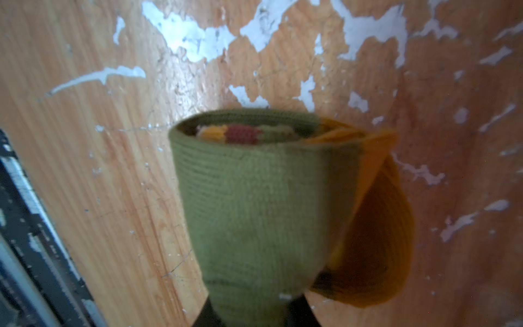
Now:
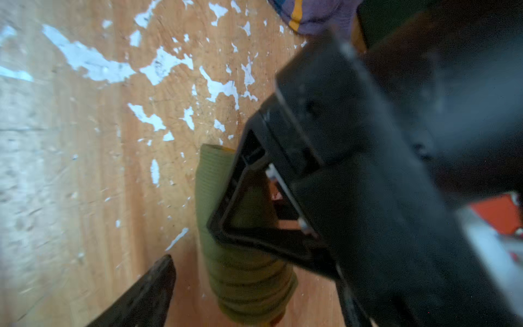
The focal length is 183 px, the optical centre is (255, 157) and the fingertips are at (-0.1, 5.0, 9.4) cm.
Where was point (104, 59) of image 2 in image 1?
[199, 28]
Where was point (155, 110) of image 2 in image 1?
[261, 90]
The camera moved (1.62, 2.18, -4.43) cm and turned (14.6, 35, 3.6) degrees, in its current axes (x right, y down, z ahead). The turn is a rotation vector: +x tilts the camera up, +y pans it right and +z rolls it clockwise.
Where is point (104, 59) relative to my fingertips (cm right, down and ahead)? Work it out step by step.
Match in image 1: (199, 28)
Lens distortion: small
Corrected for the turn = (199, 28) rotated by (-14.6, -35, -3.6) degrees = (39, 54)
Parallax in x = 39 - 104 = -65 px
Pixels from centre = 39 - 255 = -216 px
Depth = (focal length * move right - pixels from centre * move ahead) / parallax = (183 * 1.62 - (-216) * (-4.43)) / (-65) = (296.46 - 956.88) / (-65) = -660.42 / (-65) = 10.2 cm
Right of the camera ~ -8.4 cm
Down from the camera ~ -5.1 cm
Offset = (right, down, depth) - fingertips = (-8.4, -5.1, 10.2) - (-0.1, 5.0, 9.4) = (-8.3, -10.1, 0.8) cm
Between the fingers? no
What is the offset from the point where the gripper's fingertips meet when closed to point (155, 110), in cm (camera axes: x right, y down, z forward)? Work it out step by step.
Match in image 1: (261, 90)
Lens distortion: small
Corrected for the turn = (261, 90) rotated by (-14.6, -35, -3.6) degrees = (135, 137)
Parallax in y = 137 - 110 = 27 px
Pixels from centre = 137 - 157 = -20 px
Depth = (focal length * move down - pixels from centre * move ahead) / parallax = (183 * 2.18 - (-20) * (-4.43)) / 27 = (398.94 - 88.6) / 27 = 310.34 / 27 = 11.5 cm
Right of the camera ~ -6.3 cm
Down from the camera ~ -2.8 cm
Offset = (right, down, depth) - fingertips = (-6.3, -2.8, 11.5) - (-0.1, 5.0, 9.4) = (-6.2, -7.8, 2.1) cm
Between the fingers? no
